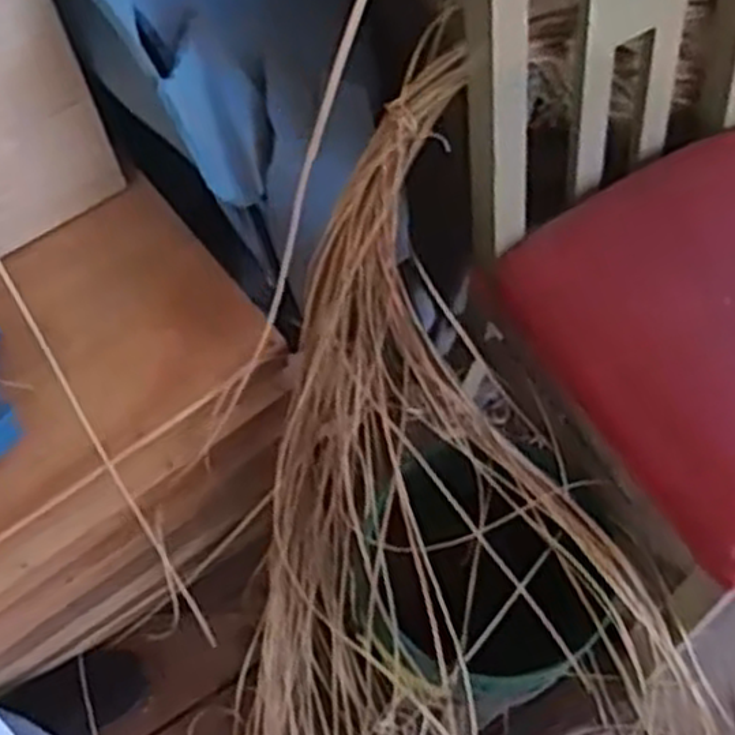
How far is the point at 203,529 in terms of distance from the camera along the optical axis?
49.49 inches

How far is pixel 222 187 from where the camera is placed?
1.097 metres

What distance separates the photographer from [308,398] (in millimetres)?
1141

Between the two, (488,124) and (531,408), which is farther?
(531,408)

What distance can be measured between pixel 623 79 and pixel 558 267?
238mm

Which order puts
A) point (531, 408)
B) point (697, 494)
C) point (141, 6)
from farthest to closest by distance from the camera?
point (531, 408) → point (141, 6) → point (697, 494)

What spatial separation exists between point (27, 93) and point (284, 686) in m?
0.762

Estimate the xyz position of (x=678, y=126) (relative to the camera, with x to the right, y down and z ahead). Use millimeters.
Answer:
(392, -302, 1310)

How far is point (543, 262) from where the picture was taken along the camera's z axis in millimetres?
1187

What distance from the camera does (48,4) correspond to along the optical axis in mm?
1057

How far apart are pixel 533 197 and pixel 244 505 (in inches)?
20.98

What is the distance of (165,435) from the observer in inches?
44.16

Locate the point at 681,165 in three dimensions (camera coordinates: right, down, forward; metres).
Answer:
(0.371, -0.236, 1.225)

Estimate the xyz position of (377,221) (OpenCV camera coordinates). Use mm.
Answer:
(9, -153, 1070)

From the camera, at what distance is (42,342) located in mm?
1152

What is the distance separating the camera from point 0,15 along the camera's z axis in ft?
3.348

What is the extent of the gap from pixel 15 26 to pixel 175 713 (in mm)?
856

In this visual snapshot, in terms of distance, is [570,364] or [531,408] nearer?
[570,364]

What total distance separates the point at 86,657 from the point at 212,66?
762 mm

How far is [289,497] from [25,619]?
13.92 inches

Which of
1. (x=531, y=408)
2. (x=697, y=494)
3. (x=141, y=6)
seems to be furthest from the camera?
(x=531, y=408)

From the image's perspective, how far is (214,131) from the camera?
3.615 ft
